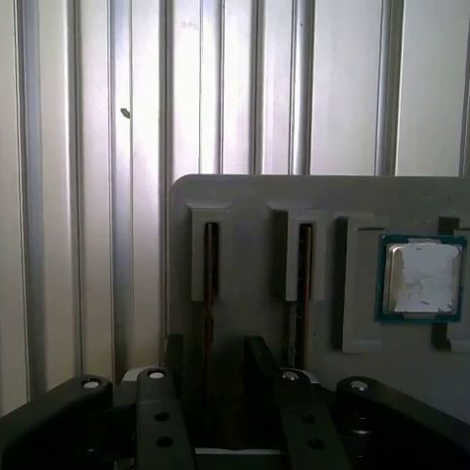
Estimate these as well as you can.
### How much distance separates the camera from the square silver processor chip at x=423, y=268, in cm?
15.9 centimeters

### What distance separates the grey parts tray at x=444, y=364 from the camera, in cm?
17.6 centimeters

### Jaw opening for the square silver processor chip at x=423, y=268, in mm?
32 millimeters

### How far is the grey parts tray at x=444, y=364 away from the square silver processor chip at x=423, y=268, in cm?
5.2 centimeters

